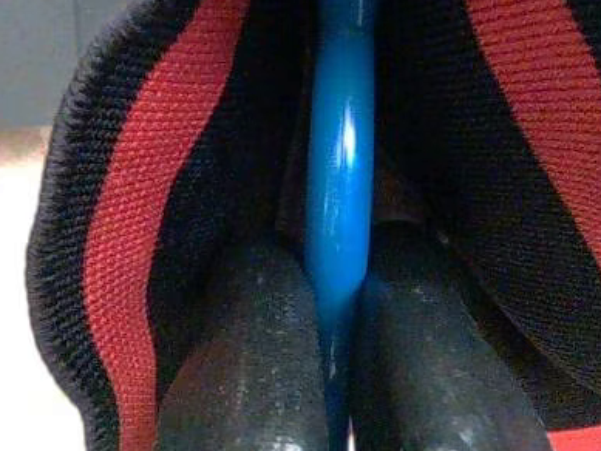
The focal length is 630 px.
The point at x=538, y=122 appears at a camera distance of 70 mm.
As far as I can tell, the point at x=439, y=317 is 70 mm from the camera.
The point at x=487, y=84 lies at roughly 74 mm from the camera.
As far as I can tell, the point at x=190, y=289 is 83 mm from the camera.
From where the picture was taken, the point at x=124, y=110 is about 65 mm away.
The distance between the lens and the point at x=538, y=105 is 69 mm.
Measured point to point, the point at x=357, y=169 and the point at x=124, y=110 are 29 mm apart.
